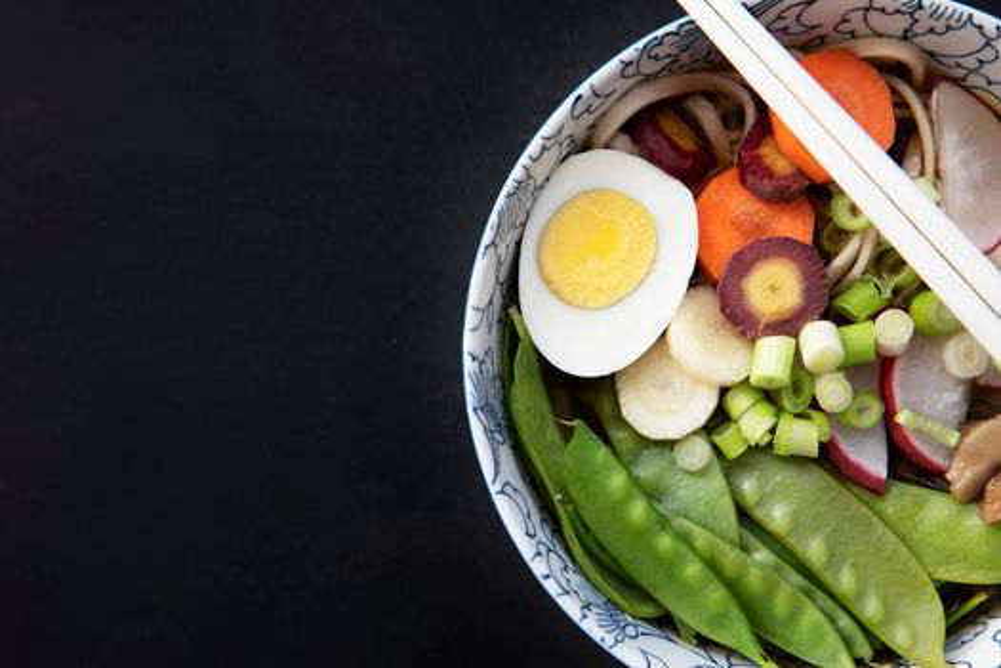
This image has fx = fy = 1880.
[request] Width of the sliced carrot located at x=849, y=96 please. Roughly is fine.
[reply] 3 centimeters
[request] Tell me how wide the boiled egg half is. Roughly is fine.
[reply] 4 centimeters
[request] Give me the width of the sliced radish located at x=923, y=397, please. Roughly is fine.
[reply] 2 centimeters
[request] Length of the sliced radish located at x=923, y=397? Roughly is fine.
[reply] 3 centimeters
